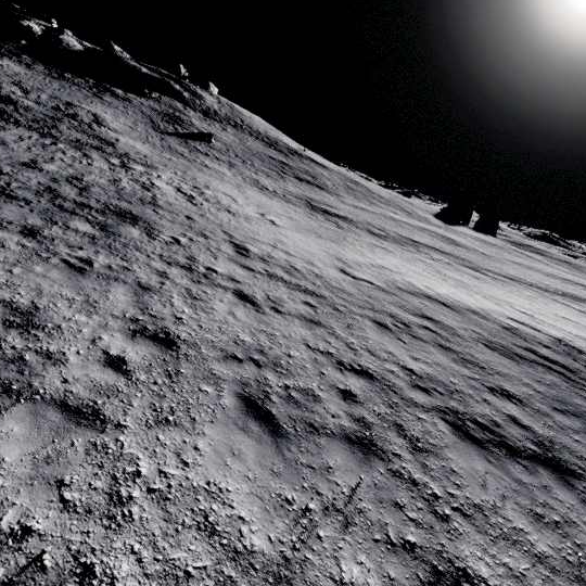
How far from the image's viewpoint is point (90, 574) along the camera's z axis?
116 inches

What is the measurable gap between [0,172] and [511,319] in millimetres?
22010

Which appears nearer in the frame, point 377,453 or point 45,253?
point 377,453

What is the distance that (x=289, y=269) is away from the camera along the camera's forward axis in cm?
1283

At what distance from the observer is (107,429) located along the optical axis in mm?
4344

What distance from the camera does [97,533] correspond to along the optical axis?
3.25 m

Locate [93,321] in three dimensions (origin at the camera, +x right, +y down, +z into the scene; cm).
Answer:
(-362, 53, 633)

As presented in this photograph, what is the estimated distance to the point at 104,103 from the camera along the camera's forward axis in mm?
38370

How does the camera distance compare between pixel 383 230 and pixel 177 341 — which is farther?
pixel 383 230

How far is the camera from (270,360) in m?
6.83

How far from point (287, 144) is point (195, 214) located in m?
57.3

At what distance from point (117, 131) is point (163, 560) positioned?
3550cm

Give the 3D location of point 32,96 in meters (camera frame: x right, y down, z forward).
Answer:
(-22.21, -16.71, 30.51)

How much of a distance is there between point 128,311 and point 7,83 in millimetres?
37142

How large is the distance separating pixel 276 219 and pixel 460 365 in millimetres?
14931

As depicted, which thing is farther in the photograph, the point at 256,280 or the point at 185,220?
the point at 185,220

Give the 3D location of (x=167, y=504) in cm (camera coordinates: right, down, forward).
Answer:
(-137, 232, 371)

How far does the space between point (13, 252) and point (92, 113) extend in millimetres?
32000

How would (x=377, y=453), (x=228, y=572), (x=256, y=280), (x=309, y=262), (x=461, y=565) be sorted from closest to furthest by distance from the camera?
1. (x=228, y=572)
2. (x=461, y=565)
3. (x=377, y=453)
4. (x=256, y=280)
5. (x=309, y=262)

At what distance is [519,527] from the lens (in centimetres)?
486

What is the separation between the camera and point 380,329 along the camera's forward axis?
394 inches

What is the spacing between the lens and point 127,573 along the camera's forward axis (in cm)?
304

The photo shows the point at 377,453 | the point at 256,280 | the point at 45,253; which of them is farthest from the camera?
the point at 256,280
